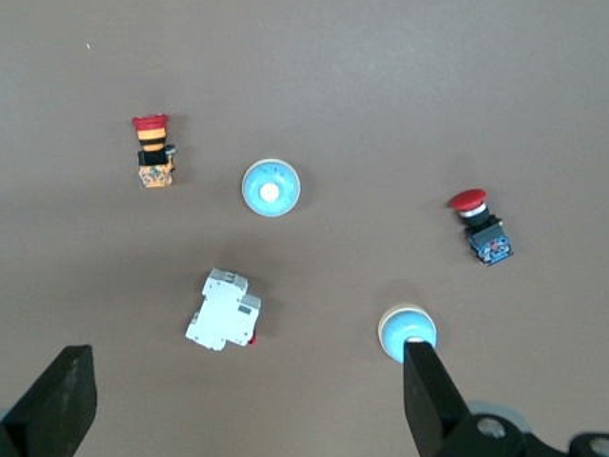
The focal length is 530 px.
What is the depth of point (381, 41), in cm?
57.2
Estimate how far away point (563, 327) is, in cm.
59.8
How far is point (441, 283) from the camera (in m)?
0.598
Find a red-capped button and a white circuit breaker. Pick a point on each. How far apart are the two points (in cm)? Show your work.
Red-capped button: pixel (472, 199), depth ~ 55.9 cm
White circuit breaker: pixel (227, 316), depth ~ 57.3 cm
Difference in the image plane ~ 29.2 cm
Depth difference = 57.3 - 55.9 = 1.4 cm
Total distance = sqrt(difference in the image plane**2 + depth difference**2) = sqrt(29.2**2 + 1.4**2) = 29.2 cm
